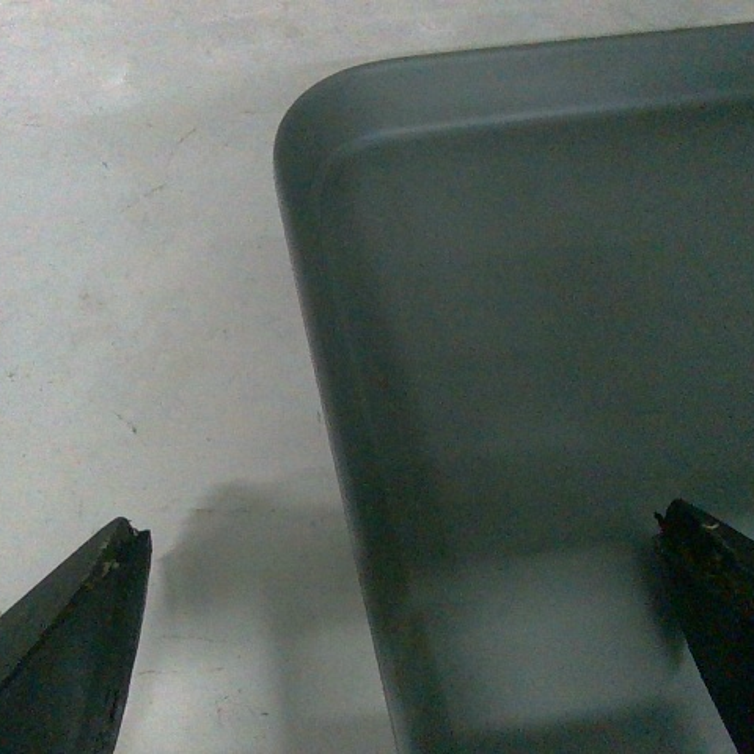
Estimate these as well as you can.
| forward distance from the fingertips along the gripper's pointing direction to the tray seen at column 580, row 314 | 4.4 centimetres. |
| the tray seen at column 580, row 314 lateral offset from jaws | Right 4.2 centimetres. |
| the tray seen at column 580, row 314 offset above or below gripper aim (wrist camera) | Up 1.7 centimetres. |
